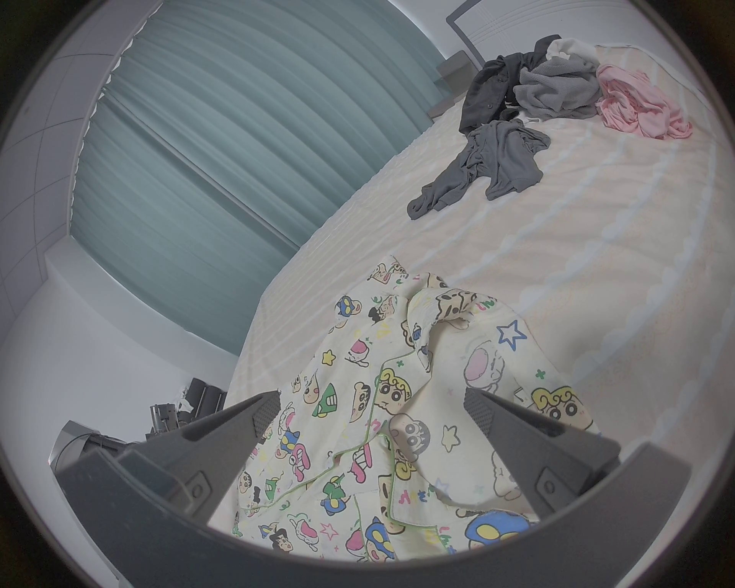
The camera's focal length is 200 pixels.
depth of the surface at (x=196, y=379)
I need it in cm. 157
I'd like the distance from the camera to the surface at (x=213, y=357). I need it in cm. 185
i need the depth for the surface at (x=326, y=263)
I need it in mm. 633
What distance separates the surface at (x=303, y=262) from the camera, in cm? 89
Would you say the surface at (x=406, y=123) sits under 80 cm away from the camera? no
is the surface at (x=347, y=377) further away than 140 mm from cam yes
